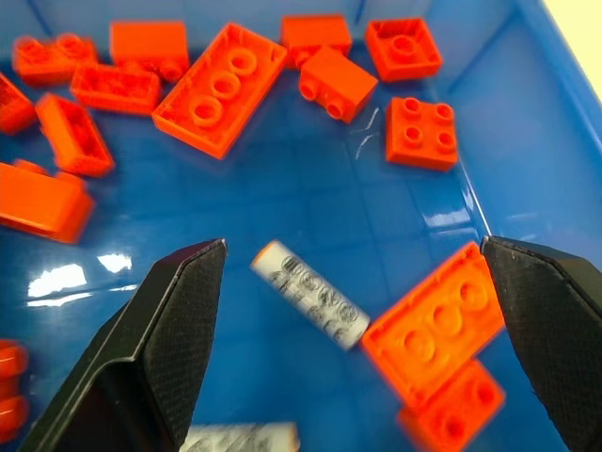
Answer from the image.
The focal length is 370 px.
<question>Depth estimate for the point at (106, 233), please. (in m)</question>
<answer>0.145 m from the camera.</answer>
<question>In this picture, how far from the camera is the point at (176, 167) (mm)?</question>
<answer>Looks like 157 mm.</answer>
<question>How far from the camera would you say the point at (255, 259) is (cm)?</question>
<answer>The depth is 14.6 cm.</answer>
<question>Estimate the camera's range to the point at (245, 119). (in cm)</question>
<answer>Looks like 16.3 cm.</answer>
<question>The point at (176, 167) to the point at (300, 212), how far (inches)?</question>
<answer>They're about 2.2 in apart.</answer>
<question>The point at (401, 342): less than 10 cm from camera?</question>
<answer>no</answer>
